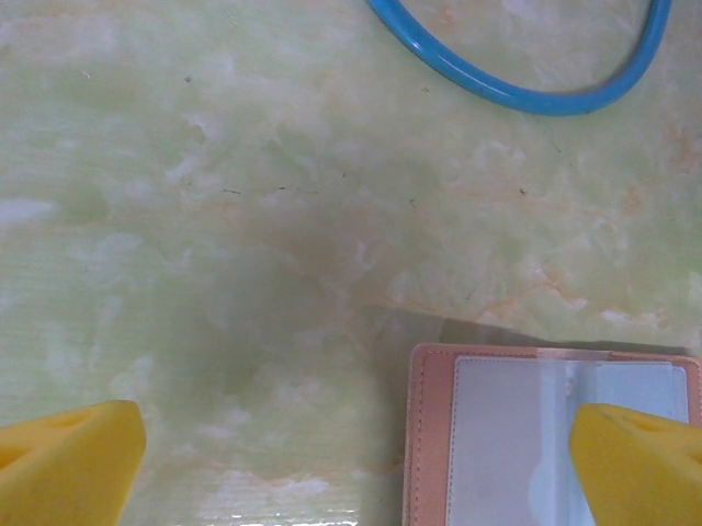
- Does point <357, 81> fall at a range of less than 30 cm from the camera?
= yep
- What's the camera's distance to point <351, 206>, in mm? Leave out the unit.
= 158
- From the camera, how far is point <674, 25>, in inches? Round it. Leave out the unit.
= 9
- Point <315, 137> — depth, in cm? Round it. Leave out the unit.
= 16
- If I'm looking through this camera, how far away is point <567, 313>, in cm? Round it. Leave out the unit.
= 18
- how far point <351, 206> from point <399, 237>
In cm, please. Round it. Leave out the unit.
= 2
